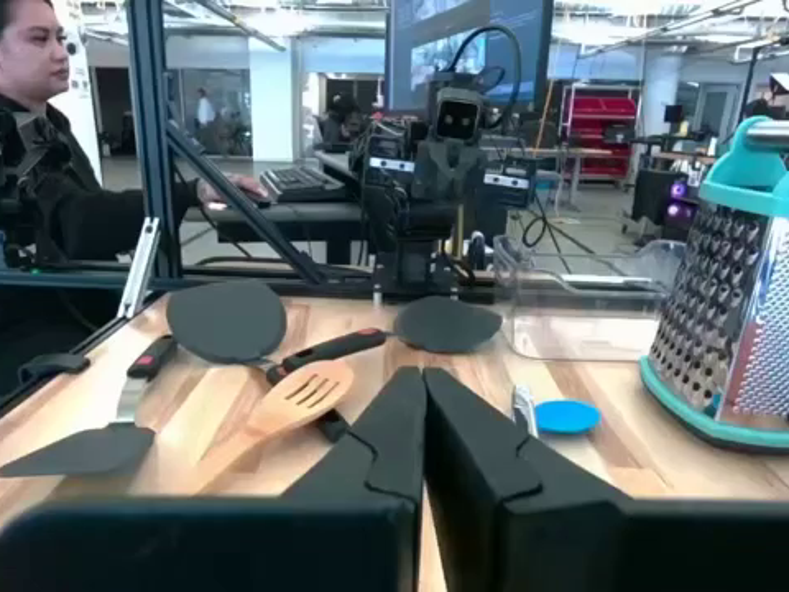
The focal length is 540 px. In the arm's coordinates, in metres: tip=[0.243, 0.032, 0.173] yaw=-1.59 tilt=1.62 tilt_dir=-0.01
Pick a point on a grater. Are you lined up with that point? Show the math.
Grater: pixel (766, 296)
Spot straight below the gripper: below the picture
Gap right in the picture ≈ 0.284 m
Gap up in the picture ≈ 0.281 m
Picture right, in the arm's axes = (cos(yaw), sin(yaw)) = (cos(-1.59), sin(-1.59)) = (-0.019, -1.000)
Picture up, in the arm's axes = (-sin(yaw), cos(yaw)) = (1.000, -0.019)
Move = gap right × picture right + gap up × picture up = 0.284 × (-0.019, -1.000) + 0.281 × (1.000, -0.019) = (0.276, -0.289) m
New position = tip + move = (0.243, 0.032) + (0.276, -0.289) = (0.519, -0.257) m
Distance to move = √(0.276² + (-0.289)²) = 0.400 m
Lined up (within 0.02 m)? 0.400 ≥ 0.02, so no
